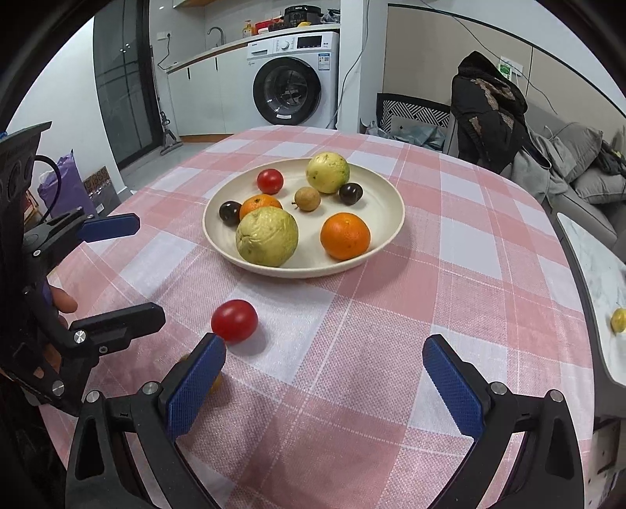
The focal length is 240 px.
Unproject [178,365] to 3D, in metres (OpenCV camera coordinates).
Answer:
(-0.058, 0.038, 0.078)

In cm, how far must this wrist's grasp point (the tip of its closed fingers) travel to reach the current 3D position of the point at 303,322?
3.8

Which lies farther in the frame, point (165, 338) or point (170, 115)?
point (170, 115)

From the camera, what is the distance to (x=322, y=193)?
26.9cm

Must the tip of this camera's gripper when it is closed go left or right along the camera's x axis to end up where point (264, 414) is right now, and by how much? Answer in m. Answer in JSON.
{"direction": "left", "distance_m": 0.036}

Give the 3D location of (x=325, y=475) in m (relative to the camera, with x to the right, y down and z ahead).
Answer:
(0.001, 0.113, 0.097)

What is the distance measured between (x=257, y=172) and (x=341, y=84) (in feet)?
3.923

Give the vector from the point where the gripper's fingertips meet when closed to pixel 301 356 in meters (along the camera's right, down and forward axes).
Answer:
(-0.015, 0.018, 0.018)

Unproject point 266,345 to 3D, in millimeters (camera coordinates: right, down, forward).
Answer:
(-39, 50, 152)

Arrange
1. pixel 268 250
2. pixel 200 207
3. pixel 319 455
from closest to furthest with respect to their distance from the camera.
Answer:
pixel 319 455, pixel 268 250, pixel 200 207

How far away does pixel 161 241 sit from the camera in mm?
224

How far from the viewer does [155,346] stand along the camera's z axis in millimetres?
144

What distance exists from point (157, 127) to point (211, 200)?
2446 mm

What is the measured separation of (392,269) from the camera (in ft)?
0.648

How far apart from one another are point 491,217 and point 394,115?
161.5cm

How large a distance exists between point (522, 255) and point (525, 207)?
0.164 metres

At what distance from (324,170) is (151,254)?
20.9 centimetres

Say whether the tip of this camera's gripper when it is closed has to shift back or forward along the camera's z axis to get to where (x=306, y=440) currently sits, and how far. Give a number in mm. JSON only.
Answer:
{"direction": "back", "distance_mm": 18}

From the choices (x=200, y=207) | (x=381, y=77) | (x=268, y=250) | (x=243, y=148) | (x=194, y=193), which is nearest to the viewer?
(x=268, y=250)

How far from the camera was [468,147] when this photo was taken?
2.436 feet

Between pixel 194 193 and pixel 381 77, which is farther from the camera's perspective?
pixel 381 77

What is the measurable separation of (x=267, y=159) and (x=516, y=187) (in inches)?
18.86

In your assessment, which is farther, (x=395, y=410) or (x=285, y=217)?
(x=285, y=217)

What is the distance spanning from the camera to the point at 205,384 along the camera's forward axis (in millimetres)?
85

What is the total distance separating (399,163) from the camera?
0.351 meters

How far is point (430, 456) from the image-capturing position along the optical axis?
100mm

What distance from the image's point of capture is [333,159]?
0.773ft
